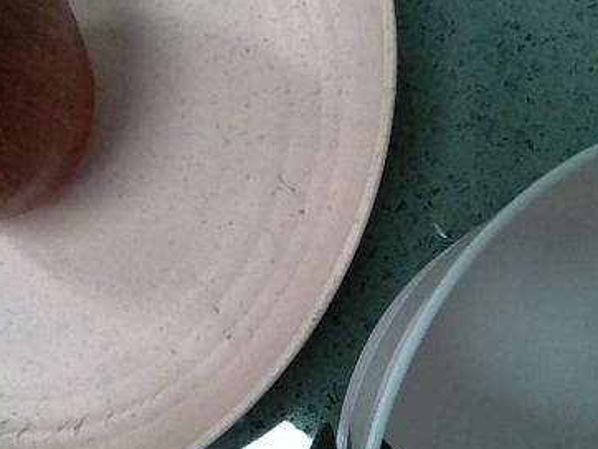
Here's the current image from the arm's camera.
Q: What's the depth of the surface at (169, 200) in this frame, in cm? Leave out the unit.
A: 18.4
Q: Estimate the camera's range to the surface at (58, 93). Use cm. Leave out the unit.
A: 16.0
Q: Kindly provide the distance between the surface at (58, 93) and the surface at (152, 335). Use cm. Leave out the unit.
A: 6.6
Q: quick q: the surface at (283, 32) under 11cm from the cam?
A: no
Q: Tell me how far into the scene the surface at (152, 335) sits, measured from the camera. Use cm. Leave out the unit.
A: 17.6
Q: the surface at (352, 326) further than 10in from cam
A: no
